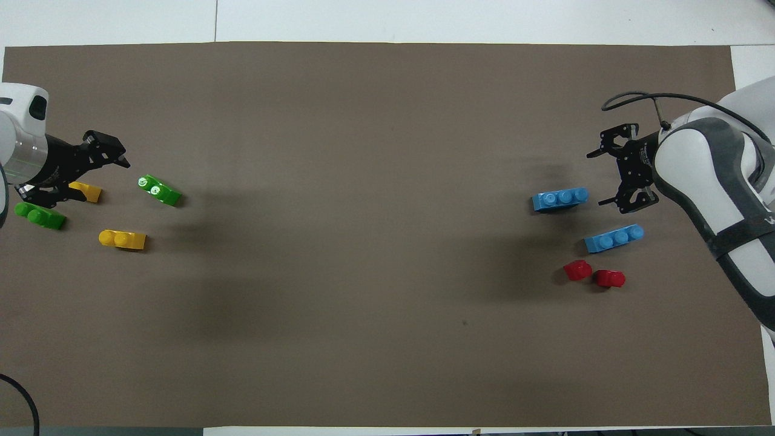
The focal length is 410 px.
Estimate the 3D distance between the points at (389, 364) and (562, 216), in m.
0.47
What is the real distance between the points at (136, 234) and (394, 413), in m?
0.62
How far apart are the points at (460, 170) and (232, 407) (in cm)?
65.9
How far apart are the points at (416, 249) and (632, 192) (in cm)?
40.1
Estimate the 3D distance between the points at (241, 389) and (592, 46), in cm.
102.0
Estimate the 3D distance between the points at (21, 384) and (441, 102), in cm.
101.6
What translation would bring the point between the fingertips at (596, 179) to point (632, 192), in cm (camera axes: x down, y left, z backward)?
2.9, -2.1, 8.1
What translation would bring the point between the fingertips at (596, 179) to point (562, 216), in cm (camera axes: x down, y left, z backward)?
7.0, 3.5, -7.0
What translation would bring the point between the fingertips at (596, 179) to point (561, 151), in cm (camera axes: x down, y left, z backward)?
-6.8, 2.8, -8.9
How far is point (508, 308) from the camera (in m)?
0.84
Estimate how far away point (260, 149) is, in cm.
87.8
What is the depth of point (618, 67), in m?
0.89
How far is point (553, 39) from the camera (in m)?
0.90
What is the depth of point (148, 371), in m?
0.81
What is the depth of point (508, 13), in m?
0.91
